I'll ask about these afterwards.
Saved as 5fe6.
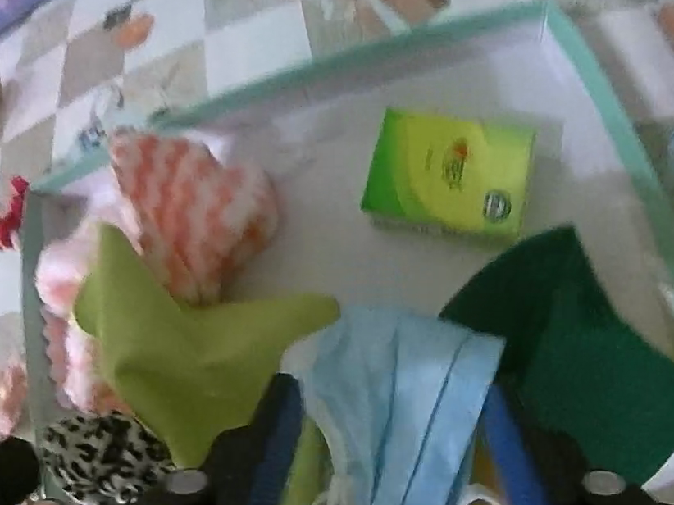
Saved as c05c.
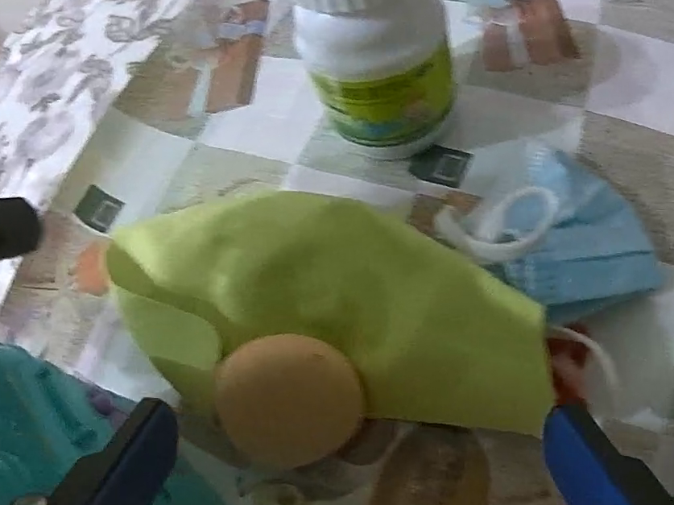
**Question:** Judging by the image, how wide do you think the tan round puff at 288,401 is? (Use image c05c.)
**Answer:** About 0.05 m

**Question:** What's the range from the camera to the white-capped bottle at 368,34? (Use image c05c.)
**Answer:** About 0.15 m

